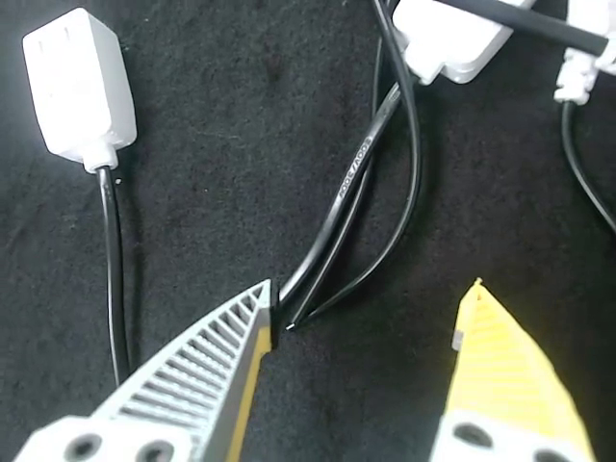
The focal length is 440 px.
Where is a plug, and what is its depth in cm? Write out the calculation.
Location: (82, 98)
Opposite edges: (34, 102), (127, 80)
Size in pixels = sqrt((127 - 34)**2 + (102 - 80)**2) = 96 px
True size ~ 3.3 cm
Depth = focal length * true size / size in pixels = 440 * 3.3 / 96 = 15.1 cm
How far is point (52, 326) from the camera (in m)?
0.166
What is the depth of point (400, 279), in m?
0.132
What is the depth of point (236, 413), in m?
0.091
